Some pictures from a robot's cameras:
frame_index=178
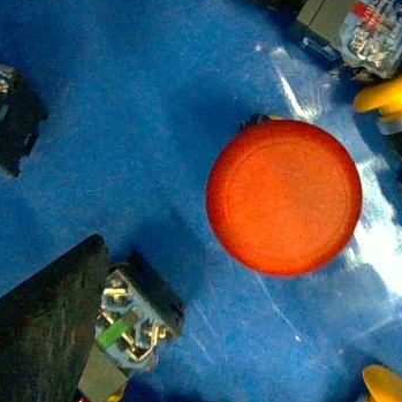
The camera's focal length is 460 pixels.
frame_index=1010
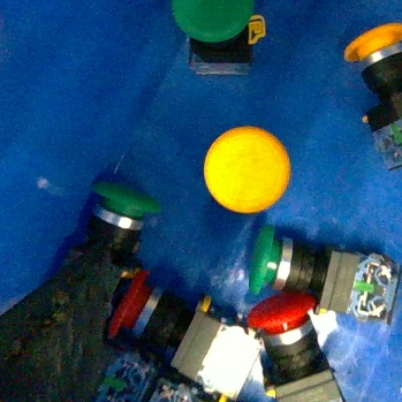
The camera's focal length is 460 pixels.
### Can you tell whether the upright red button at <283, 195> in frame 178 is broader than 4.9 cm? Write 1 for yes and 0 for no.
0

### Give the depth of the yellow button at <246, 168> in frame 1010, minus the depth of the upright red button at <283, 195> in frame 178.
9.5 cm.

